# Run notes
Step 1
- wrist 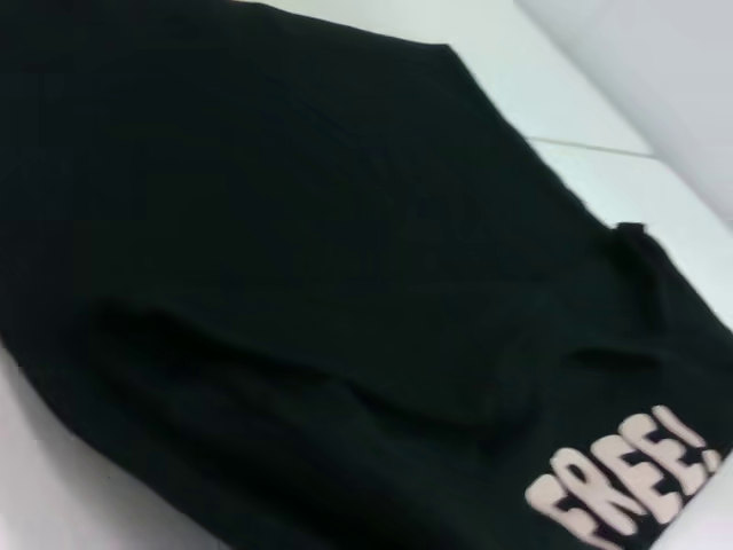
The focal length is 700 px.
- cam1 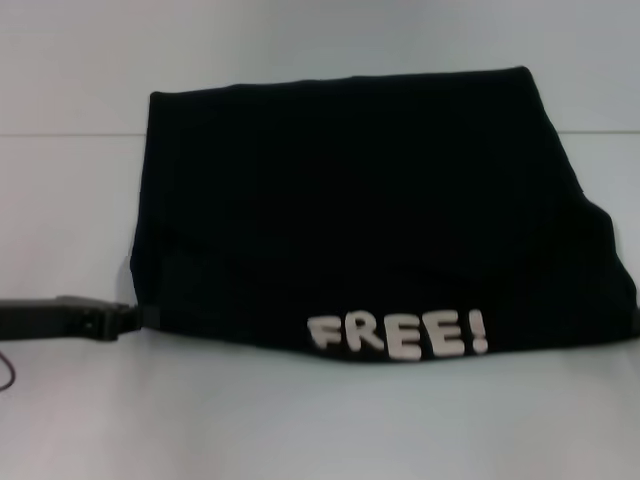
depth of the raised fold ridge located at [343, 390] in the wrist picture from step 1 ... 29 cm.
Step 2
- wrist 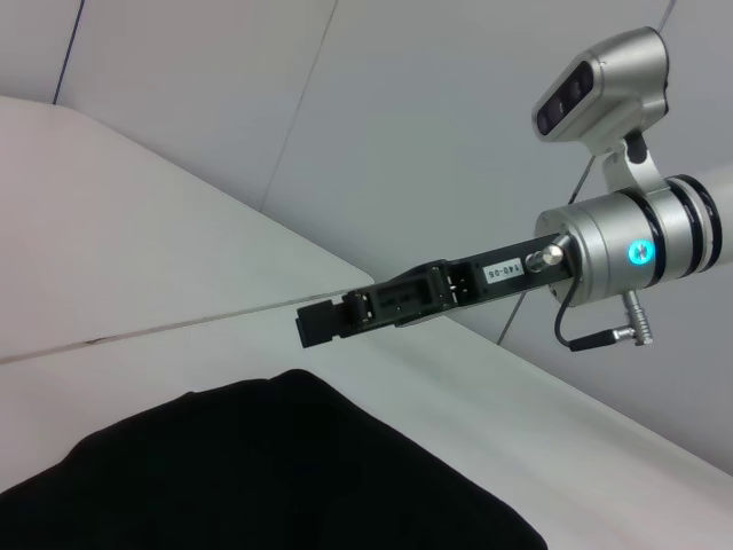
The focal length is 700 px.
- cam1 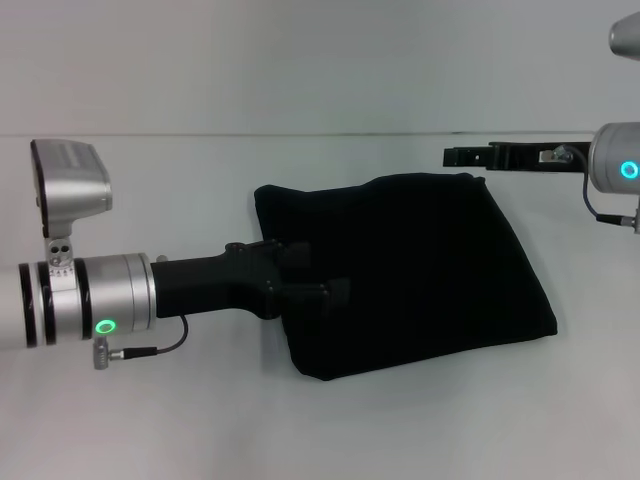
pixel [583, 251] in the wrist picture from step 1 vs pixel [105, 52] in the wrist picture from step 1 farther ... Pixel [583, 251] in the wrist picture from step 1.
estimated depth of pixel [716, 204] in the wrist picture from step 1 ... 88 cm.
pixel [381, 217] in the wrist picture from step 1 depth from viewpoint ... 41 cm.
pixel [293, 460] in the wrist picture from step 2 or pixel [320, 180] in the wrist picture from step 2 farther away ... Pixel [320, 180] in the wrist picture from step 2.
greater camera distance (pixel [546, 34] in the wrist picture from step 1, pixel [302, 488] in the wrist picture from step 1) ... Pixel [546, 34] in the wrist picture from step 1.
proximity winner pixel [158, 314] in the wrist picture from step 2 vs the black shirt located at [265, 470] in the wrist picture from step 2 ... The black shirt located at [265, 470] in the wrist picture from step 2.
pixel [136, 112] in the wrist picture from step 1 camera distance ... 35 cm.
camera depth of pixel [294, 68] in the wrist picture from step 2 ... 93 cm.
